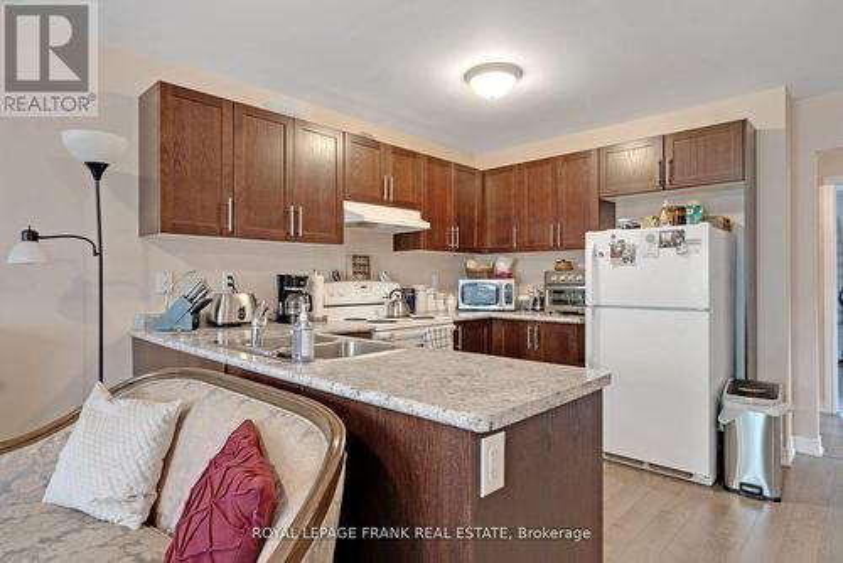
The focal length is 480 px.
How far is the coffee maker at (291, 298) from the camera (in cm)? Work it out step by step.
Edge pixels: (288, 273), (288, 323)
Actual size ≈ 33.8 cm
Apparent size = 323 - 273 = 50 px
Distance from the camera = focal length × actual size / apparent size = 480 × 33.8 / 50 = 324.5 cm
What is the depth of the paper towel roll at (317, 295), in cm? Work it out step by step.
Edge pixels: (316, 271), (318, 319)
Actual size ≈ 34.4 cm
Apparent size = √((318 - 316)² + (319 - 271)²) = 48 px
Distance from the camera = focal length × actual size / apparent size = 480 × 34.4 / 48 = 344.0 cm
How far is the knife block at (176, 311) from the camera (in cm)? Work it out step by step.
Edge pixels: (154, 322), (193, 322)
Actual size ≈ 20.7 cm
Apparent size = 193 - 154 = 39 px
Distance from the camera = focal length × actual size / apparent size = 480 × 20.7 / 39 = 254.8 cm
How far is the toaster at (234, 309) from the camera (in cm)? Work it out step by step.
Edge pixels: (207, 308), (256, 308)
Actual size ≈ 29.0 cm
Apparent size = 256 - 207 = 49 px
Distance from the camera = focal length × actual size / apparent size = 480 × 29.0 / 49 = 284.1 cm
